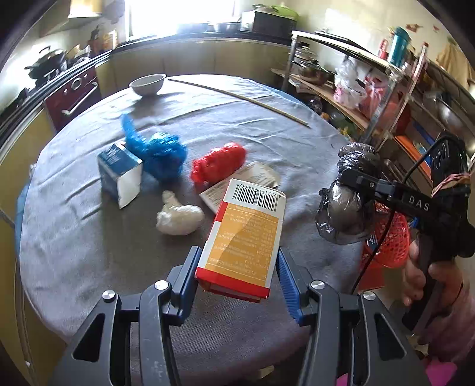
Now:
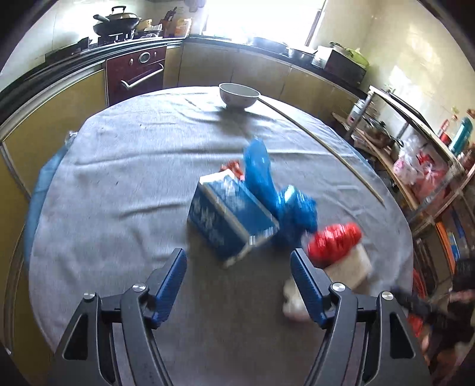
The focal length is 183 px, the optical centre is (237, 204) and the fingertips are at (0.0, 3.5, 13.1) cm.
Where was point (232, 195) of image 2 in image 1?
[113, 155]
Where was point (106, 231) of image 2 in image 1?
[57, 215]
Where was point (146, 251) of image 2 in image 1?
[78, 216]
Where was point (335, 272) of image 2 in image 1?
[217, 189]
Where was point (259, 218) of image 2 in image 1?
[128, 164]
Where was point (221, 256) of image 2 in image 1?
[116, 200]
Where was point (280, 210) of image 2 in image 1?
[145, 153]
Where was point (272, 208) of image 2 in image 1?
[140, 154]
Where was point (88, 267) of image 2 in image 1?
[50, 241]
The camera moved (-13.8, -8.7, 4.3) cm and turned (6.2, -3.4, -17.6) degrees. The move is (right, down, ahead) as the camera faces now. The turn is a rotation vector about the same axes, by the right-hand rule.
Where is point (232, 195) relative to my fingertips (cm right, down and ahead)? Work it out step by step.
In image 1: (113, 155)
Lens distortion: too large to triangulate
Depth ~ 19.3 cm
Right of the camera = (x - centre x) * depth / focal length = (232 - 237) * 19.3 / 183 = -0.5 cm
Down from the camera = (y - centre y) * depth / focal length = (195 - 204) * 19.3 / 183 = -0.9 cm
Offset = (right, down, depth) - fingertips = (-0.5, -0.9, 19.3) - (0.0, 3.5, 13.1) = (-0.5, -4.4, 6.2) cm
Is that point where the fingertips would close? no
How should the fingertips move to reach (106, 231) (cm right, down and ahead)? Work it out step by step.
In image 1: (57, 215)
Lens distortion: too large to triangulate
Depth ~ 18.1 cm
Right of the camera ~ -16.2 cm
Down from the camera ~ 3.4 cm
Offset = (right, down, depth) - fingertips = (-16.2, 3.4, 18.1) - (0.0, 3.5, 13.1) = (-16.2, -0.1, 5.0) cm
Is that point where the fingertips would close? no
